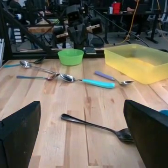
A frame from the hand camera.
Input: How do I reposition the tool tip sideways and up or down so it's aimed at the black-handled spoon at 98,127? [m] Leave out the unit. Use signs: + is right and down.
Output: (+0.049, +0.156)
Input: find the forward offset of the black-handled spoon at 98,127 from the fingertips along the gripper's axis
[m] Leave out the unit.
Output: 0.191
